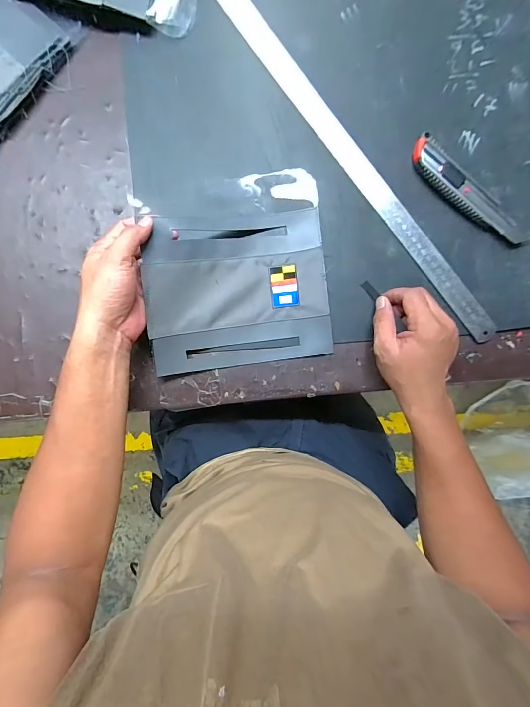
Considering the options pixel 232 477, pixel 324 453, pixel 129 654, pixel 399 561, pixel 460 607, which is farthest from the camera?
pixel 324 453

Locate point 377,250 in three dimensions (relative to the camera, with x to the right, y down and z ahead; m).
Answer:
(0.136, -0.123, 0.450)

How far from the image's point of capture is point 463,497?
1.228 feet

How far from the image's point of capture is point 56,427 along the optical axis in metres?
0.32

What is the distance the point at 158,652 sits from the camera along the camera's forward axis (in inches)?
8.03

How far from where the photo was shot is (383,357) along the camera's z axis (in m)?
0.40

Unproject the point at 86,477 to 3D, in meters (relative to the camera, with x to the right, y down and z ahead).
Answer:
(-0.177, 0.123, 0.322)

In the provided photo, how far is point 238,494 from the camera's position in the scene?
34.8 cm

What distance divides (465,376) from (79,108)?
0.57 m

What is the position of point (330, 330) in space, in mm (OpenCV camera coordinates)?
(79, -25, 436)

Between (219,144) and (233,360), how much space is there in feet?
0.86

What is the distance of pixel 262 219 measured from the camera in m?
0.43

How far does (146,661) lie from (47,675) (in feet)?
0.22

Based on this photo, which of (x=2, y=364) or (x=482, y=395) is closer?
(x=2, y=364)

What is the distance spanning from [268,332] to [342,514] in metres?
0.22

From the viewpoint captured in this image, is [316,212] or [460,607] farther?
[316,212]

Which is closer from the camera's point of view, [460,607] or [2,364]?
[460,607]

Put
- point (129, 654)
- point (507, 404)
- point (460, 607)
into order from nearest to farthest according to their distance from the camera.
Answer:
point (129, 654) < point (460, 607) < point (507, 404)

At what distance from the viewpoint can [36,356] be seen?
0.41m

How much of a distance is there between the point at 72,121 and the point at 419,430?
1.796ft

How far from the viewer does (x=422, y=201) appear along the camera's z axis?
0.45 m

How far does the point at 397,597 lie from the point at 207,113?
21.65 inches

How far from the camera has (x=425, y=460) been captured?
0.40m
